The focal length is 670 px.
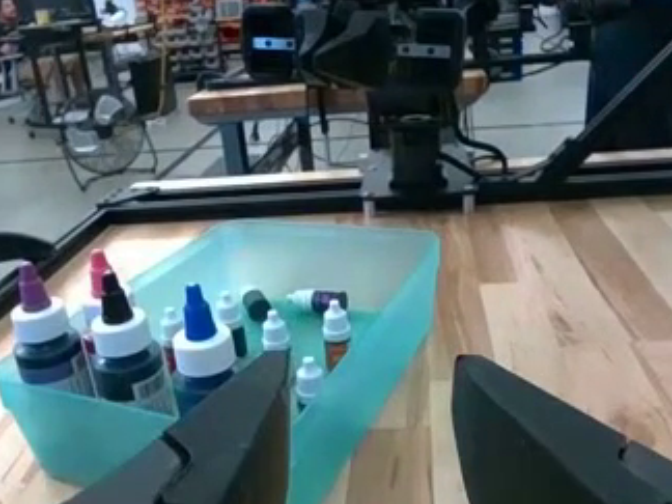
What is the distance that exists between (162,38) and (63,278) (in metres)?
4.190

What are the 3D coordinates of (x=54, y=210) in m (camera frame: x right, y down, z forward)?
(-1.537, -0.225, 3.645)

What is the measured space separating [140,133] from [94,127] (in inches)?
12.24

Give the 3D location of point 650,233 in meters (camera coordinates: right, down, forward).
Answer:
(0.293, -0.017, 0.632)

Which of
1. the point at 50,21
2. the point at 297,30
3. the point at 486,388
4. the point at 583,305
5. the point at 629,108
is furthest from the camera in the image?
the point at 50,21

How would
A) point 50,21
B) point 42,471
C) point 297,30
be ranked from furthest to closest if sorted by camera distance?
point 50,21
point 297,30
point 42,471

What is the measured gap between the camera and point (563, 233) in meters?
0.652

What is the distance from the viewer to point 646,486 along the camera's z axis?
2.56 inches

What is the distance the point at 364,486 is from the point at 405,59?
0.347 m

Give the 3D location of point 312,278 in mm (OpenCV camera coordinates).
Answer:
(-20, 22, 549)

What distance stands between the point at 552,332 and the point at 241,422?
1.415 feet

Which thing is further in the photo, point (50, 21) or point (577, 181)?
point (50, 21)

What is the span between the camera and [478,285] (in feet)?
1.838

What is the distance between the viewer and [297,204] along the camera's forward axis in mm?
786

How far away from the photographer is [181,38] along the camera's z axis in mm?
4526

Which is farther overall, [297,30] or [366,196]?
[366,196]

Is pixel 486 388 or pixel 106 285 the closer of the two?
pixel 486 388

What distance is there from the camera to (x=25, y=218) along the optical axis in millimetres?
3578

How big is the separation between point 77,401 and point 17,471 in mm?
91

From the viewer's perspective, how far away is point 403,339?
1.408 ft

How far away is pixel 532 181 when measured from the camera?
742 millimetres

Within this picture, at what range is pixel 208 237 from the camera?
53.4cm

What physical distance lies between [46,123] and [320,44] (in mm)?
4496
